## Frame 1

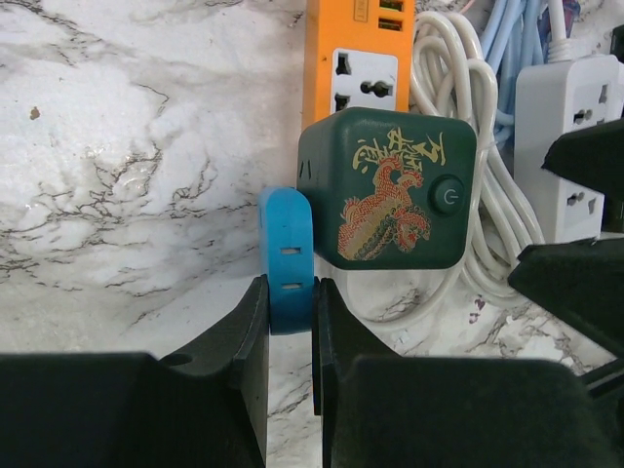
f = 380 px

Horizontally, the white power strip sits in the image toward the right.
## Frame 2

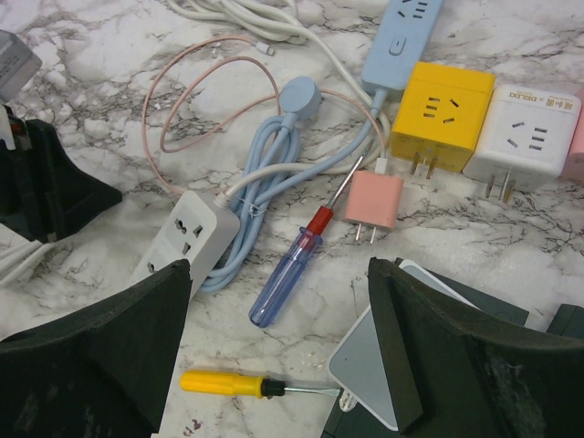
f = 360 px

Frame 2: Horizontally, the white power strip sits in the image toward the left.
